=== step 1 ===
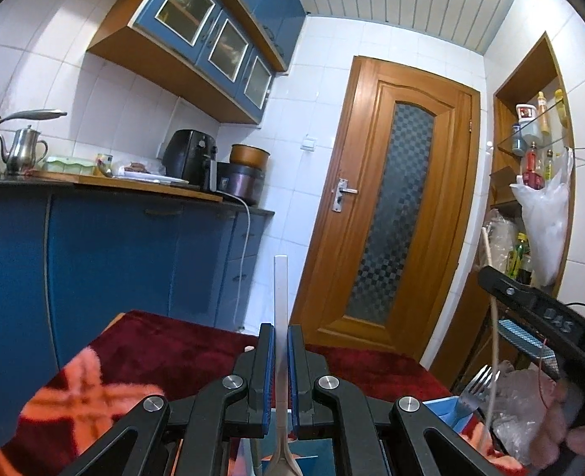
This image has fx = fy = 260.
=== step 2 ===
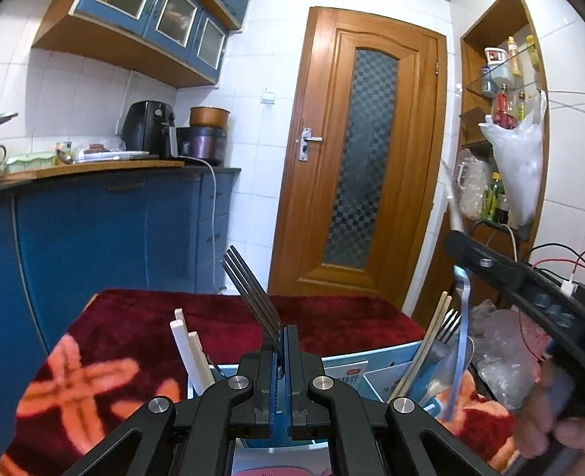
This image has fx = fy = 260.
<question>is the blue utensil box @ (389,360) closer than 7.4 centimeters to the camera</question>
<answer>No.</answer>
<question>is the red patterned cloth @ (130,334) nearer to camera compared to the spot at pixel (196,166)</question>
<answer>Yes.</answer>
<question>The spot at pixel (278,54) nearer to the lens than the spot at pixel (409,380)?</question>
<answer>No.</answer>
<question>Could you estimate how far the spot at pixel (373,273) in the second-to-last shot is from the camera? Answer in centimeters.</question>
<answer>I'd say 134 centimeters.</answer>
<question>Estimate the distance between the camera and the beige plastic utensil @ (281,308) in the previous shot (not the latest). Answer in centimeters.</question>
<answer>The beige plastic utensil @ (281,308) in the previous shot (not the latest) sits about 12 centimeters away.</answer>
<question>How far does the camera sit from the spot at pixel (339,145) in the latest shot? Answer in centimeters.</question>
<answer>Somewhere near 127 centimeters.</answer>
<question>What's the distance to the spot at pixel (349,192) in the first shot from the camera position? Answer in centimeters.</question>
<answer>The depth is 132 centimeters.</answer>
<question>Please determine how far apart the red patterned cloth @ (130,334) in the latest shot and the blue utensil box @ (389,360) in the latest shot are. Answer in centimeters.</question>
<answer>It's about 30 centimeters.</answer>
